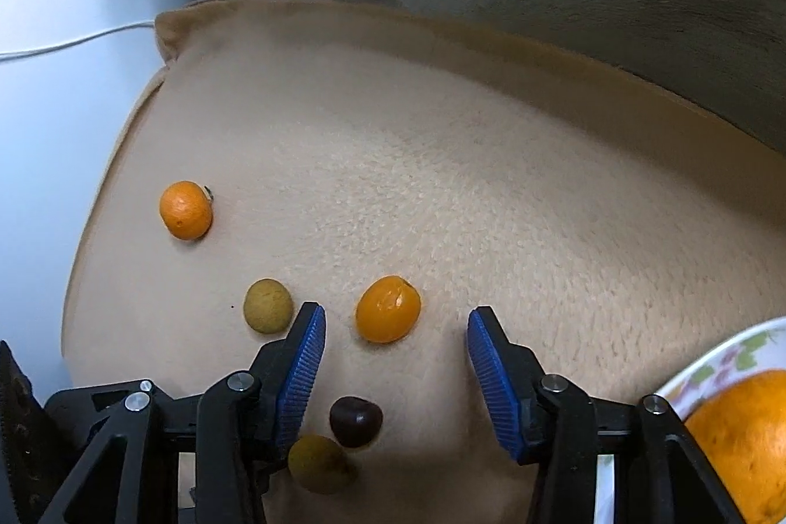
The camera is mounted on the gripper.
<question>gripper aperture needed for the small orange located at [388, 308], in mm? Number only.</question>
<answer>23</answer>
